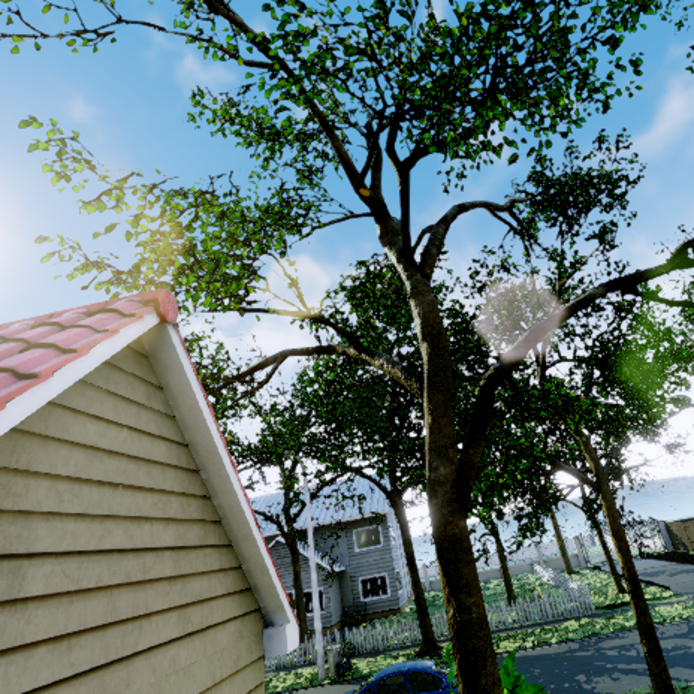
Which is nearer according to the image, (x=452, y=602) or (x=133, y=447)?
(x=133, y=447)

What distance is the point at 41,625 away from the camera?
3.46 meters

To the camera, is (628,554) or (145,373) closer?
(145,373)

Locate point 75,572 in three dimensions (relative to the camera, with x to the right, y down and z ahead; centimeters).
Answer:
(-190, 157, 380)

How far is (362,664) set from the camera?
21.8 meters

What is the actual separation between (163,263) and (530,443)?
6.74m

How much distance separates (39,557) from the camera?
3533 millimetres

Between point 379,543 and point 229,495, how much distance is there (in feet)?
103

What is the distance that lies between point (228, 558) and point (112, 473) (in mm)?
2271

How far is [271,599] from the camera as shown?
6559mm

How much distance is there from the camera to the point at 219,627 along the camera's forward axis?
18.3ft

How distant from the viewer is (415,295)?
655cm

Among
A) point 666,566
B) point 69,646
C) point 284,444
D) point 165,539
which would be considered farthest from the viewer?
point 666,566

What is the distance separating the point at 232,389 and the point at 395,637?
63.9 feet

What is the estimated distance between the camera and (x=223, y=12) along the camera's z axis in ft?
23.5

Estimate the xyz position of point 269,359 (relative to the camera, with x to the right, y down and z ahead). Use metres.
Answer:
(-1.44, 0.19, 9.57)

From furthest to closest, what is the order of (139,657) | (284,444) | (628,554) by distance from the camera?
(284,444) → (628,554) → (139,657)

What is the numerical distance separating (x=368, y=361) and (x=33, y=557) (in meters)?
4.78

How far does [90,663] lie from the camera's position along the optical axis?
3.80 metres

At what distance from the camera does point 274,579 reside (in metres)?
6.46

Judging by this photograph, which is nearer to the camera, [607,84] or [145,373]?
[145,373]

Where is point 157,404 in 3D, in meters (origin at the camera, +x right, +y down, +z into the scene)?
(-1.88, 0.54, 5.13)

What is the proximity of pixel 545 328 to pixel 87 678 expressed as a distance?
218 inches
